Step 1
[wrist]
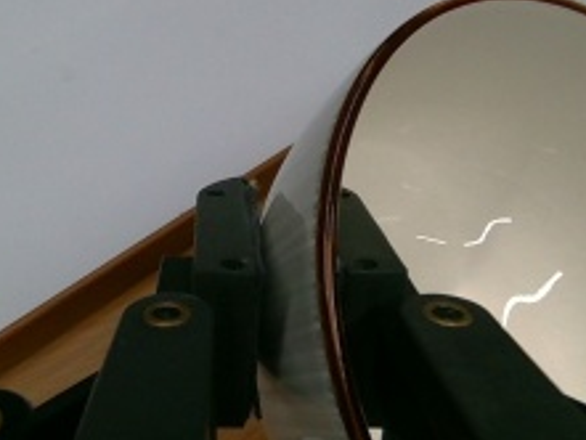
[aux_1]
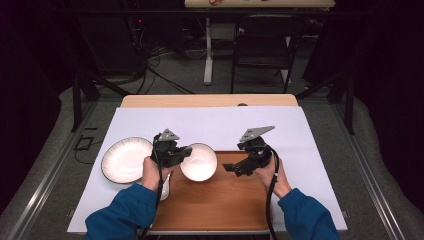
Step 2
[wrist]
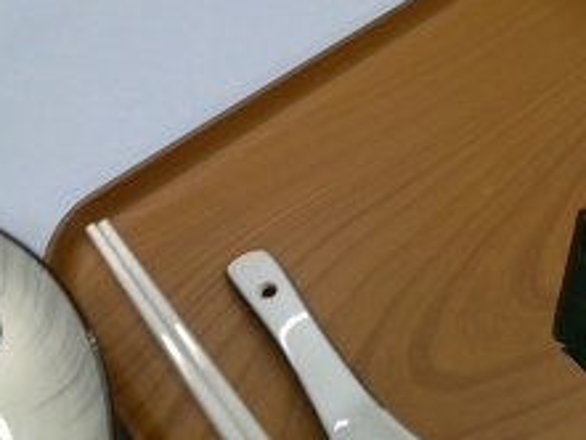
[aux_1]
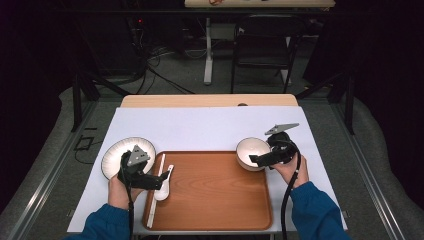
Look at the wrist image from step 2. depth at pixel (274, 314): 0.181 m.
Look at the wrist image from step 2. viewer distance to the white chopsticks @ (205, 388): 0.176 m.
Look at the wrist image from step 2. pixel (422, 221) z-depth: 0.212 m.
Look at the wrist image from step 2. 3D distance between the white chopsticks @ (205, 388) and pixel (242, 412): 0.014 m.
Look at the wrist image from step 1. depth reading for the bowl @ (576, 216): 0.168 m.
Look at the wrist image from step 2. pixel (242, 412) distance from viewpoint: 0.172 m.
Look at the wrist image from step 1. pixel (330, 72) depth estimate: 0.257 m.
